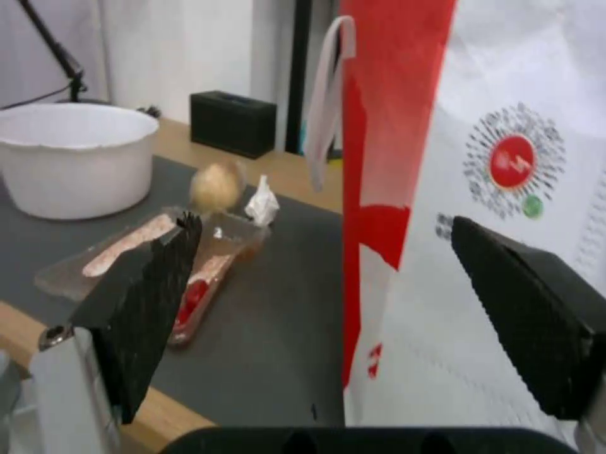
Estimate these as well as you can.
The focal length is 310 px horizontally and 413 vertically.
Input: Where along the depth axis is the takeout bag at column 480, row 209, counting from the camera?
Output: 173mm
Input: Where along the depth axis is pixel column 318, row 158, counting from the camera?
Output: 290mm
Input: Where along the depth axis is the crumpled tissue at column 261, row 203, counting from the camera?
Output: 508mm
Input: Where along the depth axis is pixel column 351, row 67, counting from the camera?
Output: 229mm
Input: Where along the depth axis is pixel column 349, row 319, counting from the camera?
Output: 260mm
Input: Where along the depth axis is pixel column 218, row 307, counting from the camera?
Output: 368mm
